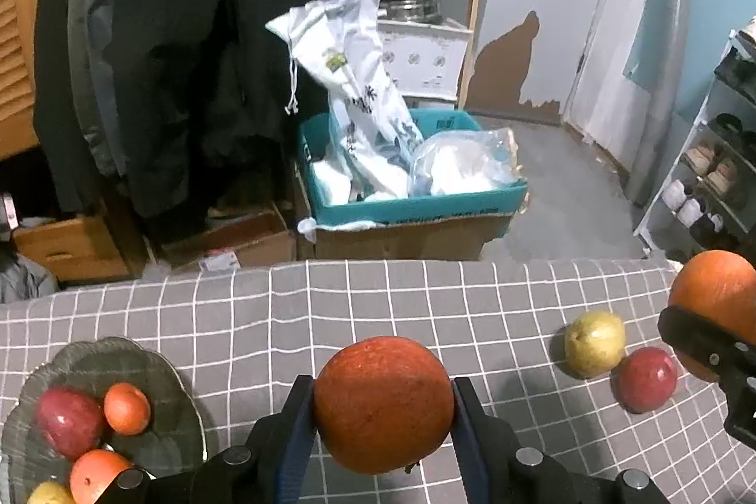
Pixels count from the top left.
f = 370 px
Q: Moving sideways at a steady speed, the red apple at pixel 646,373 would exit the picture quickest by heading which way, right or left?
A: right
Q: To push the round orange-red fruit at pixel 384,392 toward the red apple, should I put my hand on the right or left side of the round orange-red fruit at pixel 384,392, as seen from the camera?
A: left
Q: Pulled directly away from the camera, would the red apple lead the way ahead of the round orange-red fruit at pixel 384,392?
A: yes
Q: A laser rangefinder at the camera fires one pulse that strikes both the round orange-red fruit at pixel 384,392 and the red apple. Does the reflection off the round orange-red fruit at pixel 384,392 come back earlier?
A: yes
